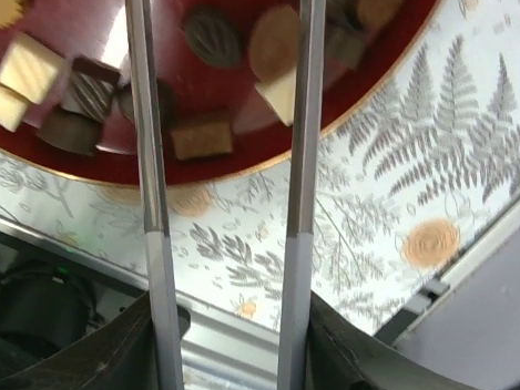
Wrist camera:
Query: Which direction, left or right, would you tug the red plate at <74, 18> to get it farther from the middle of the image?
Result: left
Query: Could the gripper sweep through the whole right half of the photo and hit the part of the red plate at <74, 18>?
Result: no
